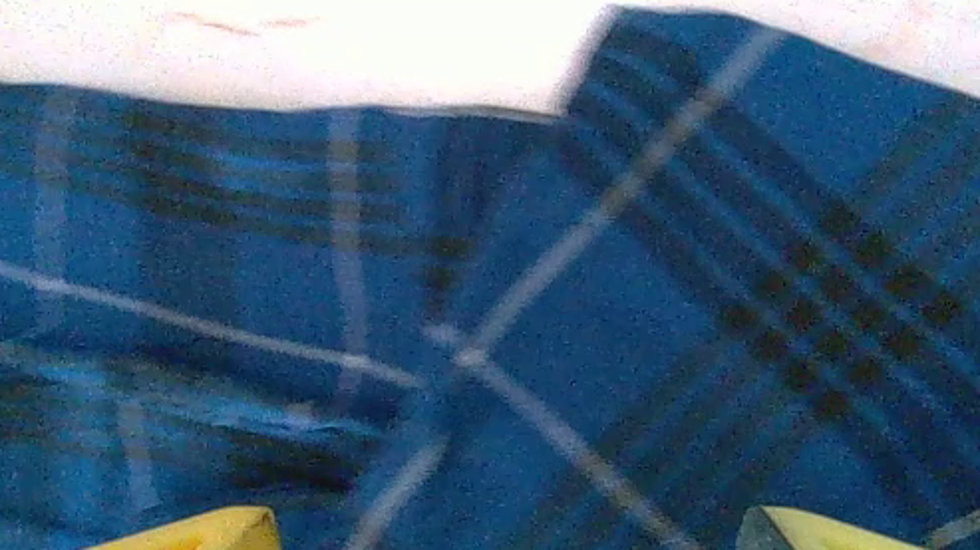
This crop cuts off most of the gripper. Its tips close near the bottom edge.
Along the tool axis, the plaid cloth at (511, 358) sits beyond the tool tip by 8cm.
